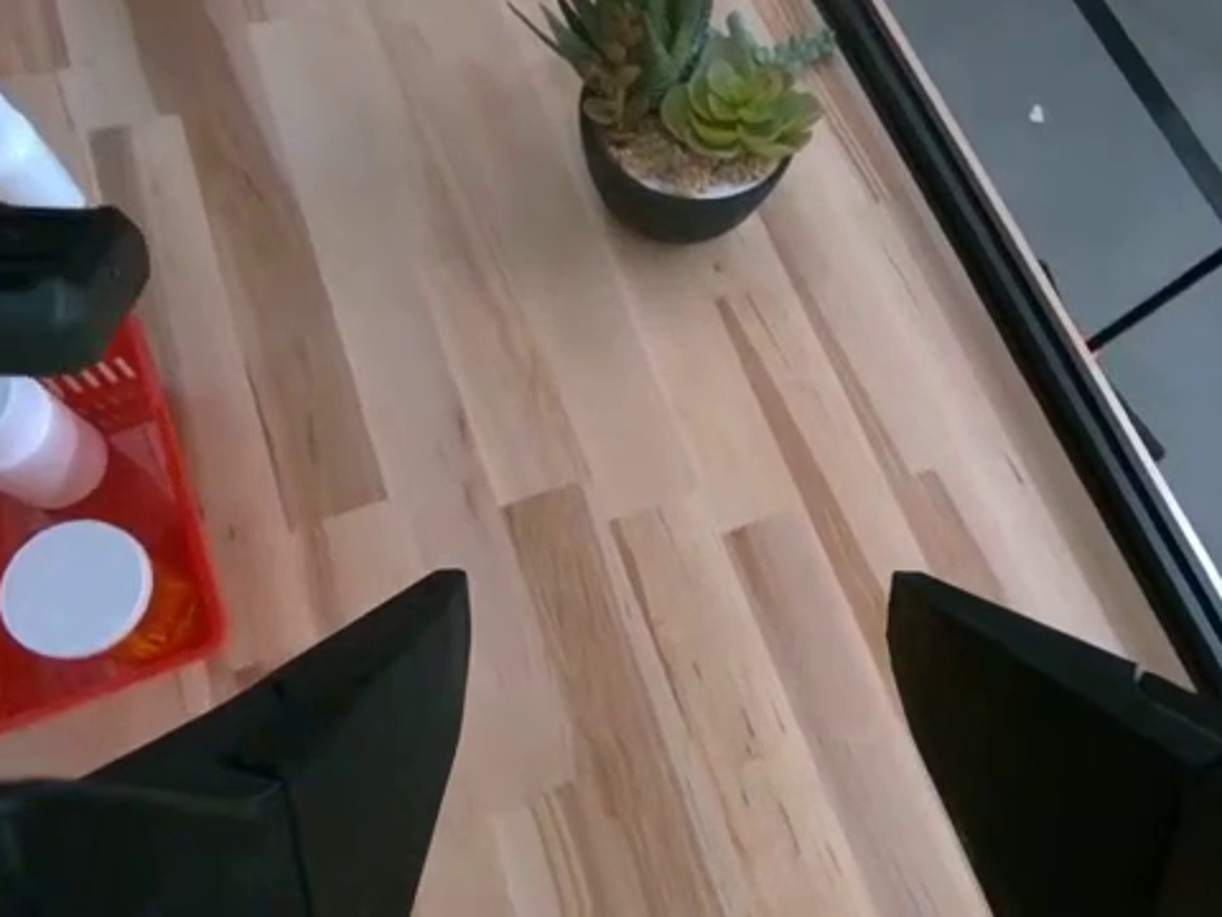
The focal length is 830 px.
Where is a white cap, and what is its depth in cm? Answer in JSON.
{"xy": [75, 587], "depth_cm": 27.1}
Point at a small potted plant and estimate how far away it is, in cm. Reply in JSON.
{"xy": [696, 110], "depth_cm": 35.9}
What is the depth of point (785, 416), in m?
0.399
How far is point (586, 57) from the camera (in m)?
0.351
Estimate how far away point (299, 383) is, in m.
0.375
